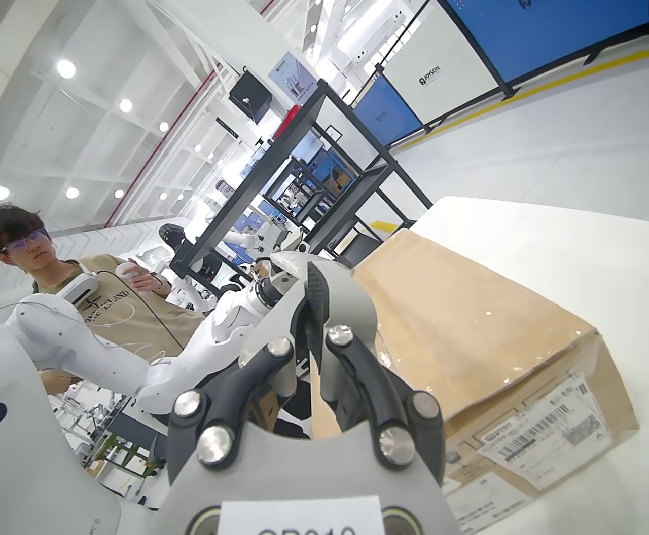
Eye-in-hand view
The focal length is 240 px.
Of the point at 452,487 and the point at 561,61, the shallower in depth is the point at 452,487.
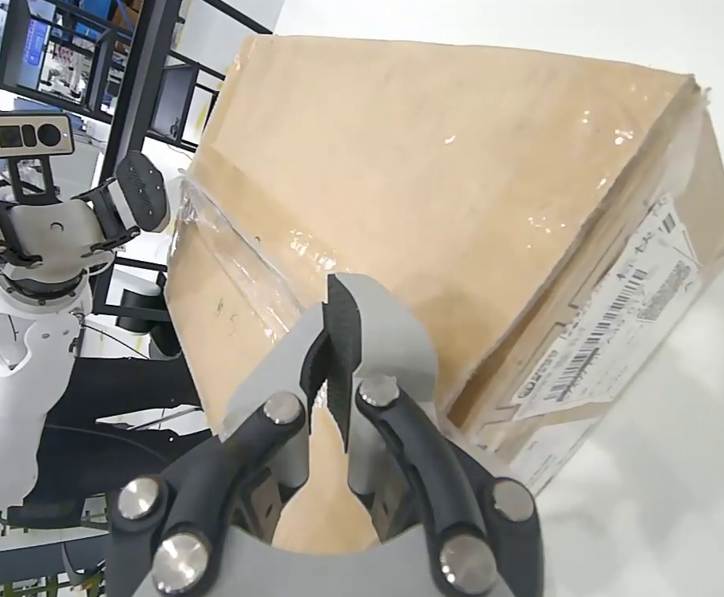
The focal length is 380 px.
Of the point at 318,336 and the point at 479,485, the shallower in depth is the point at 479,485.
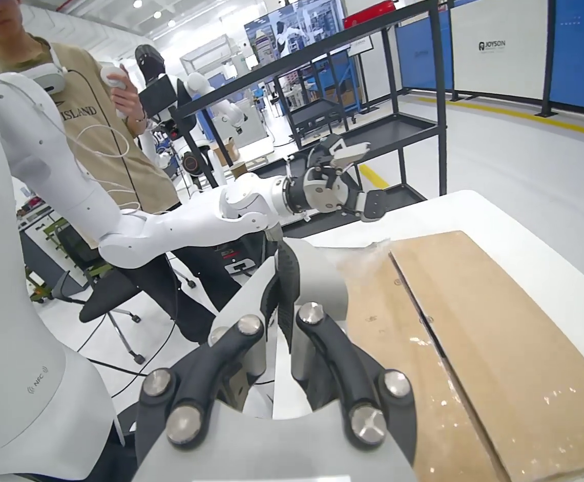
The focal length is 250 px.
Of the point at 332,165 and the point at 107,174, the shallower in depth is the point at 332,165.
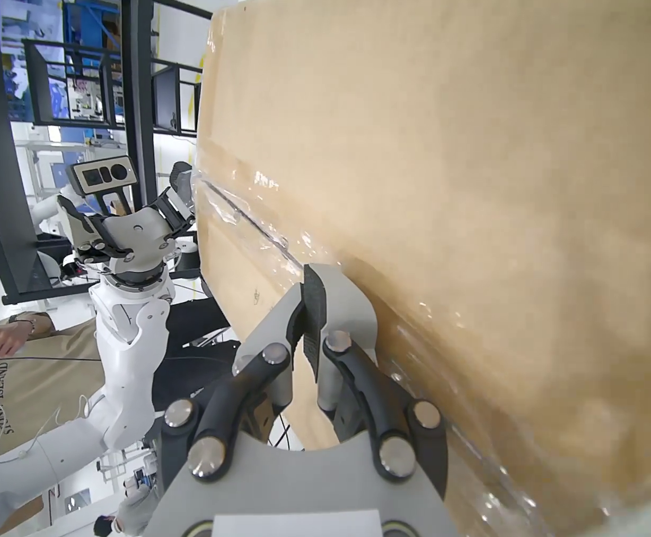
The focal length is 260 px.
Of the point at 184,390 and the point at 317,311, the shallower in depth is the point at 317,311.
